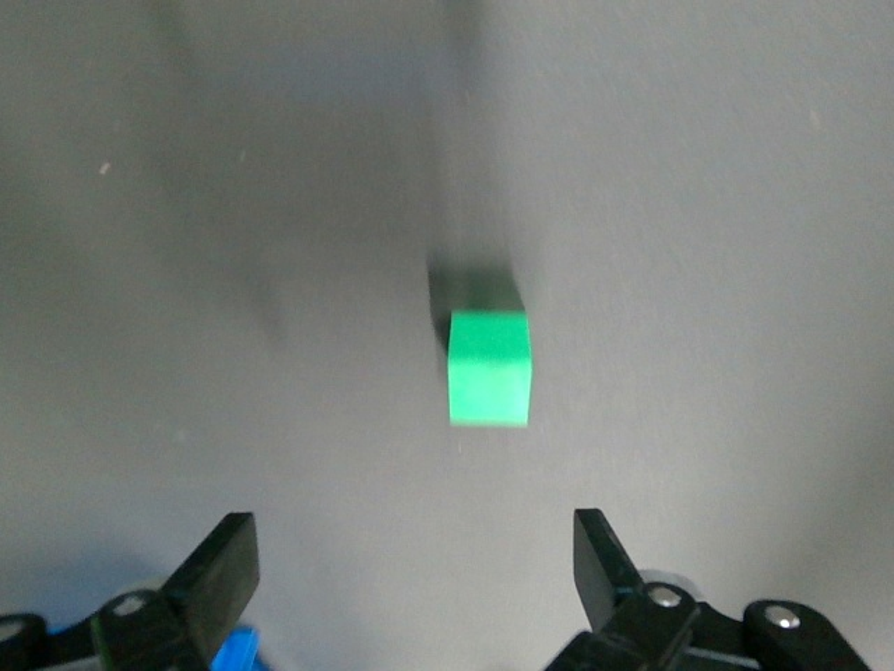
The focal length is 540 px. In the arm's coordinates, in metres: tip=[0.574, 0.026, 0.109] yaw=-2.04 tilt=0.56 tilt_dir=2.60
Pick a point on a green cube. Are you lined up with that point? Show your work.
Green cube: at (489, 350)
Where the gripper would land: (438, 331)
Gap right in the picture ≈ 0.023 m
Gap up in the picture ≈ 0.007 m (measured in the arm's xy plane; from this camera angle, the point appears below the landing spot)
Picture right, in the arm's axes = (cos(yaw), sin(yaw)) = (cos(-2.04), sin(-2.04)) = (-0.452, -0.892)
Picture up, in the arm's axes = (-sin(yaw), cos(yaw)) = (0.892, -0.452)
Move = gap right × picture right + gap up × picture up = 0.023 × (-0.452, -0.892) + 0.007 × (0.892, -0.452) = (-0.004, -0.024) m
New position = tip + move = (0.574, 0.026) + (-0.004, -0.024) = (0.570, 0.002) m
Distance to move = √((-0.004)² + (-0.024)²) = 0.024 m
Lined up (within 0.02 m)? 0.024 ≥ 0.02, so no
